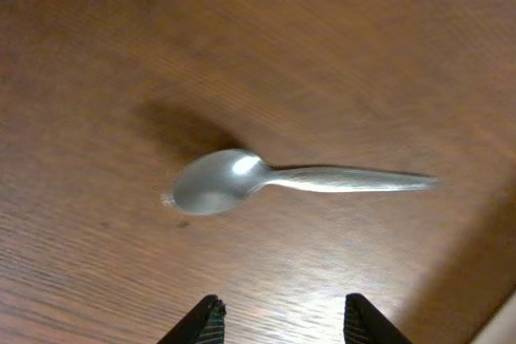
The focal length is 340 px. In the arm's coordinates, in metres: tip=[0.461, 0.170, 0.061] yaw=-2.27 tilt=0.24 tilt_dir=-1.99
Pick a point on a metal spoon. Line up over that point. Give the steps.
Metal spoon: at (227, 174)
Going straight down, the gripper lands at: (248, 205)
Error right in the image ≈ -0.008 m
Error up in the image ≈ 0.018 m
Image right, in the arm's axes = (cos(yaw), sin(yaw)) = (cos(-2.27), sin(-2.27)) = (-0.644, -0.765)
Image up, in the arm's axes = (-sin(yaw), cos(yaw)) = (0.765, -0.644)
Move = error right × image right + error up × image up = -0.008 × (-0.644, -0.765) + 0.018 × (0.765, -0.644) = (0.019, -0.005) m
Goal = tip + move = (0.461, 0.170) + (0.019, -0.005) = (0.480, 0.165) m
Distance to move = √(0.019² + (-0.005)²) = 0.01965 m
Lined up to begin with (within 0.02 m)? 0.01965 < 0.02, so yes
